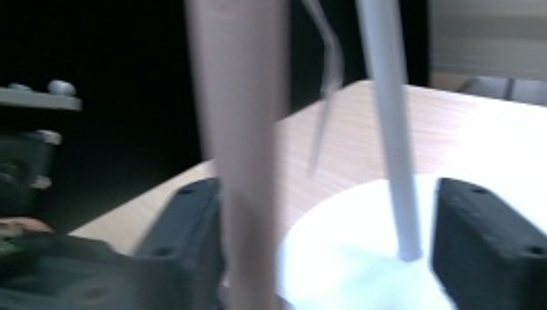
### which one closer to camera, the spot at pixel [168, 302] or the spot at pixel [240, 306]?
the spot at pixel [168, 302]

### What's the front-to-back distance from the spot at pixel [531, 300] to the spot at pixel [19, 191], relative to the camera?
9.3 centimetres

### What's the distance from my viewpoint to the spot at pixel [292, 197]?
44.7 centimetres

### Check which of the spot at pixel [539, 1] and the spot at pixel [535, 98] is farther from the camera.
the spot at pixel [535, 98]

